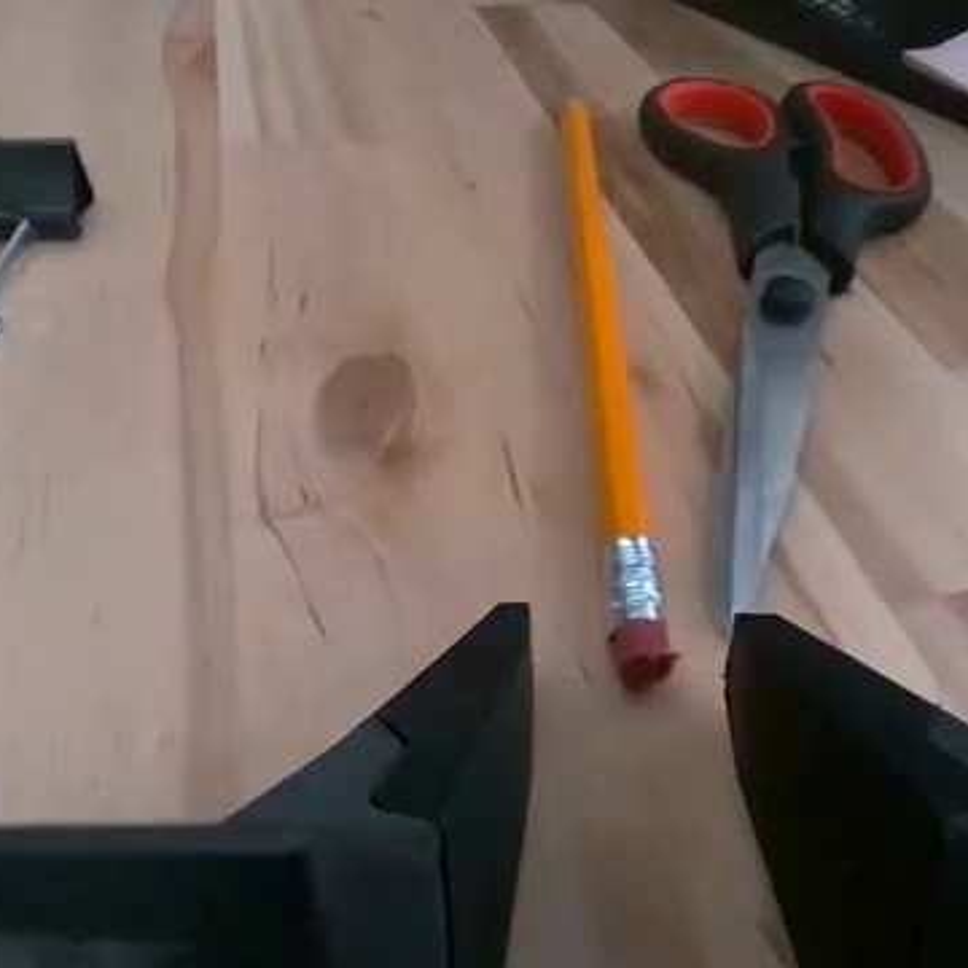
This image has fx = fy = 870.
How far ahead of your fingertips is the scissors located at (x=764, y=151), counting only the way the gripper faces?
It's 5 in.
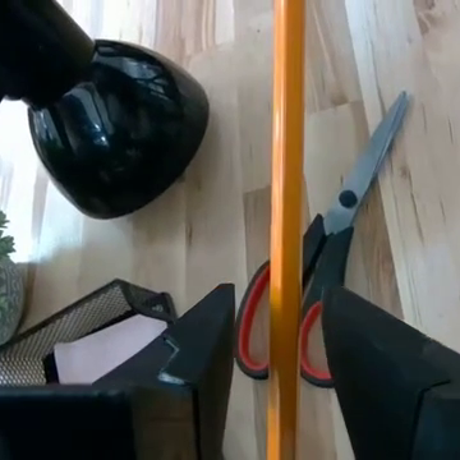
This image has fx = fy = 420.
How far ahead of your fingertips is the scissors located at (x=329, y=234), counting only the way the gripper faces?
It's 6 in.
